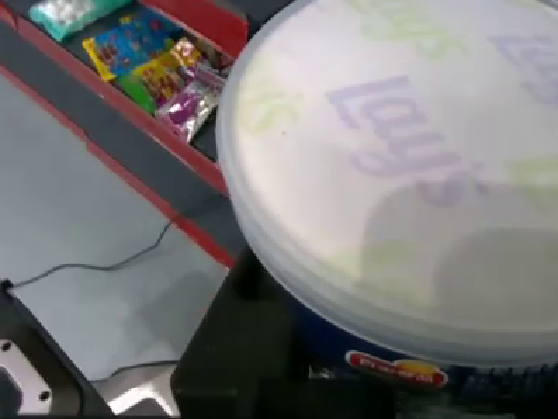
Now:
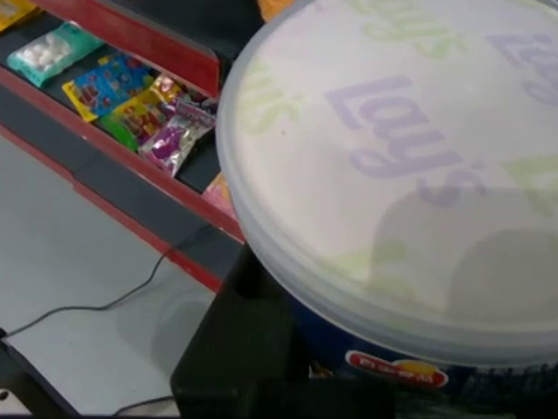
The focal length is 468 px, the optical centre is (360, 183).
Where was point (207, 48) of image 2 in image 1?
[237, 9]
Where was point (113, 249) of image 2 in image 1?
[121, 211]
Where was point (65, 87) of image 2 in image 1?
[85, 44]
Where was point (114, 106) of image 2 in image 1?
[133, 66]
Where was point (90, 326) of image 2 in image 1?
[94, 285]
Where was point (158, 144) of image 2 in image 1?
[174, 108]
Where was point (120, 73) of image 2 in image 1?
[141, 34]
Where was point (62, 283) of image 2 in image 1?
[69, 240]
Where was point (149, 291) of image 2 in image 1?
[155, 256]
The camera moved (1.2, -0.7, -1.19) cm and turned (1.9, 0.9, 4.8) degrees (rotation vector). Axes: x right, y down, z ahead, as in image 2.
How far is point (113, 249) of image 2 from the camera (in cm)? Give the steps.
Match in image 1: (121, 211)
Lens distortion: small
With the camera's turn undone = (121, 211) rotated by (-1.9, -0.9, -4.8) degrees = (115, 247)
Parallax in x = 115 - 113 = 2 px, too small to triangulate
Depth ≈ 136.4 cm
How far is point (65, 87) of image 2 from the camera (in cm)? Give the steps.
Match in image 1: (85, 44)
Lens distortion: small
With the camera's turn undone = (85, 44) rotated by (-1.9, -0.9, -4.8) degrees = (67, 83)
Parallax in y = 83 - 87 = -4 px, too small to triangulate
Depth ≈ 94.0 cm
